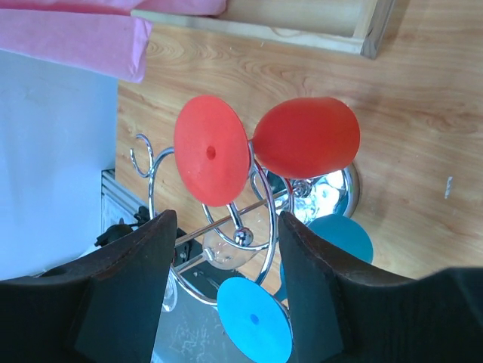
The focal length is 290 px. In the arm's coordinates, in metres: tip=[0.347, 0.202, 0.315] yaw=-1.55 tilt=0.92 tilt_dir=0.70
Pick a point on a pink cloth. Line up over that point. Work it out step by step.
Pink cloth: at (87, 34)
Where the gripper would land: (382, 160)
Error right in the picture ≈ -0.255 m
Error up in the picture ≈ 0.143 m
Picture right, in the arm's axes = (cos(yaw), sin(yaw)) = (cos(-1.55), sin(-1.55)) = (0.021, -1.000)
Picture up, in the arm's axes = (-sin(yaw), cos(yaw)) = (1.000, 0.021)
Move = error right × picture right + error up × picture up = -0.255 × (0.021, -1.000) + 0.143 × (1.000, 0.021) = (0.138, 0.258) m
Target = tip + move = (0.347, 0.202) + (0.138, 0.258) = (0.485, 0.460) m
Length of the move = √(0.138² + 0.258²) = 0.293 m
Lined up before moving (within 0.02 m)? 0.293 ≥ 0.02, so no
